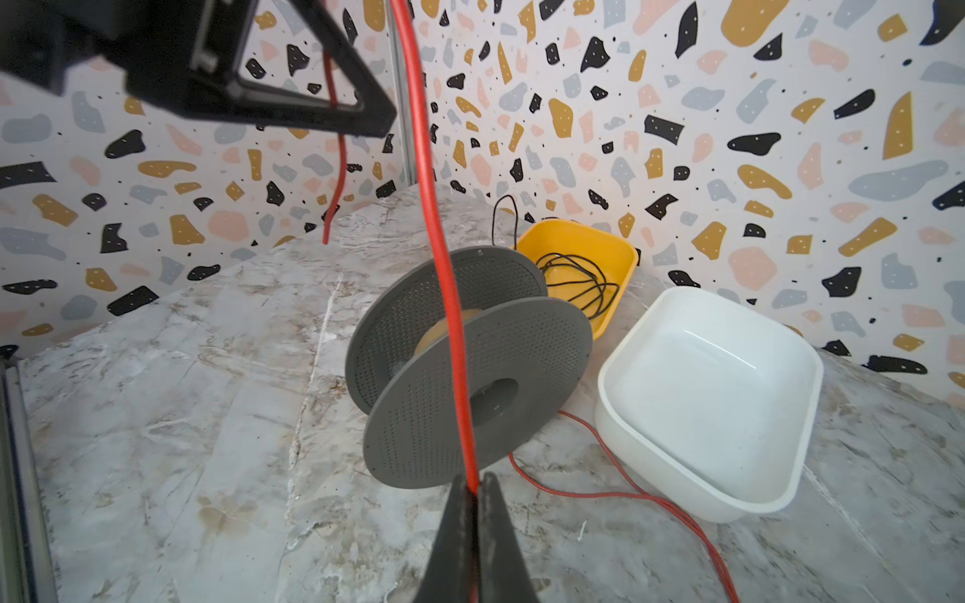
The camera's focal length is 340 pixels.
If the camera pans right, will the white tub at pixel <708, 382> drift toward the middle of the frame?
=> yes
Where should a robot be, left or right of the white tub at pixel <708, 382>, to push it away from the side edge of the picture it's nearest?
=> right
